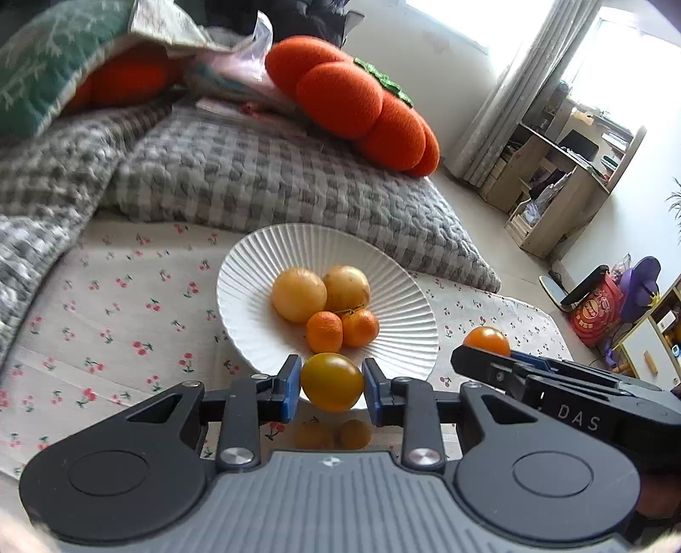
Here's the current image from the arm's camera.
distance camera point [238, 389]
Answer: 3.7 in.
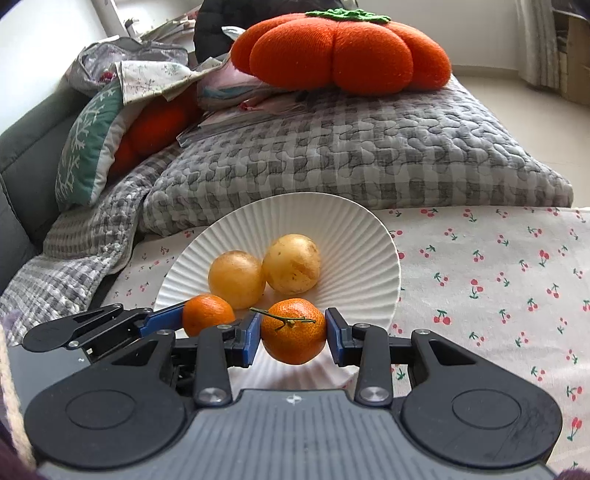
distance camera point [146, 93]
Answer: 16.7 in.
